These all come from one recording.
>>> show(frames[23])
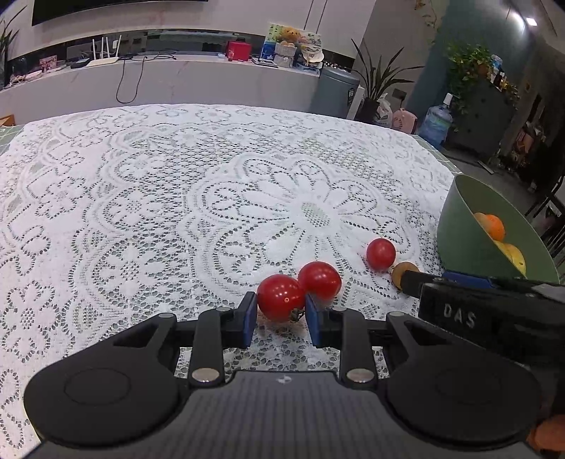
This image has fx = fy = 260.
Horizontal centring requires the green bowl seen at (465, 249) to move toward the left.
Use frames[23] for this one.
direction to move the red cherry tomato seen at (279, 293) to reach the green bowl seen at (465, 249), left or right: right
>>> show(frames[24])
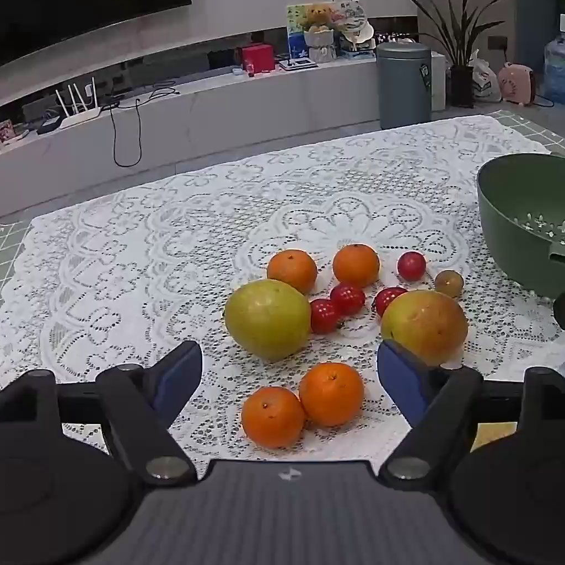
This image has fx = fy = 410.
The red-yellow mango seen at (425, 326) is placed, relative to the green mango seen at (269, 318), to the right in this shot.
